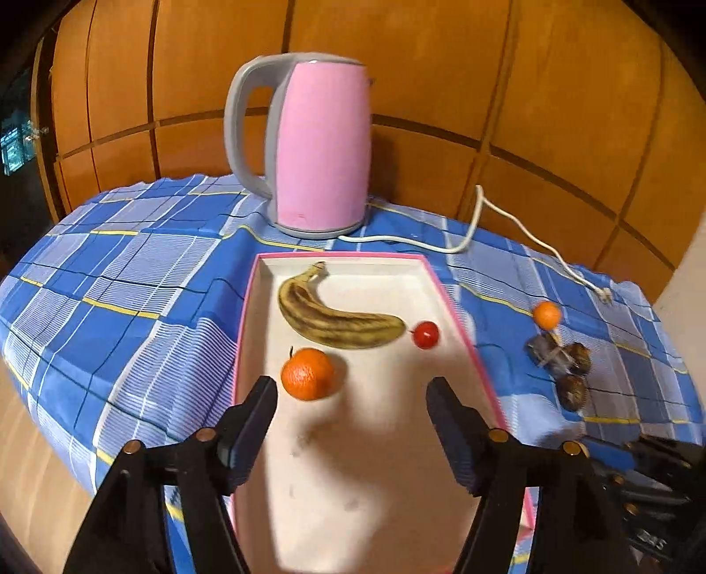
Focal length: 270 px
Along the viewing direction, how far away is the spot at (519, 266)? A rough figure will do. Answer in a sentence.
That's 0.39 meters.
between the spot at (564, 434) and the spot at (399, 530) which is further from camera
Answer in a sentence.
It's the spot at (564, 434).
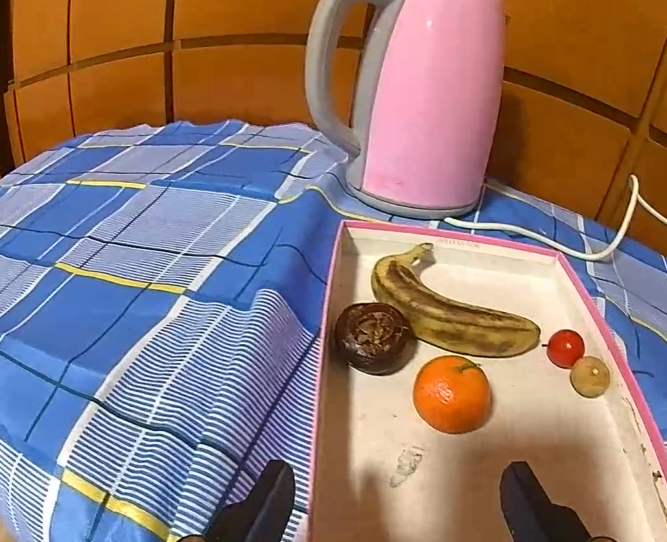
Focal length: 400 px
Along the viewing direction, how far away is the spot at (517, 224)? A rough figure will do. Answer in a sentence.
That's 0.39 meters.
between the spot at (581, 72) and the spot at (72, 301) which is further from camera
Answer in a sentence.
It's the spot at (581, 72).
